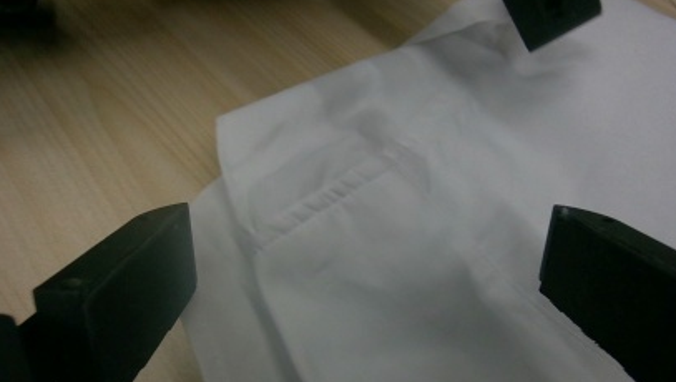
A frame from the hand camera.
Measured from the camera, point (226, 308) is 11.0 cm away.
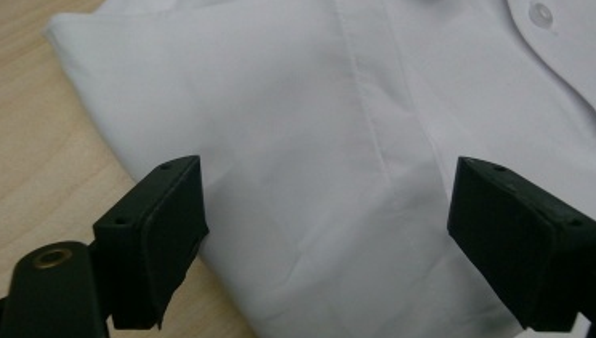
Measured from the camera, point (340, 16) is 13.9 cm away.
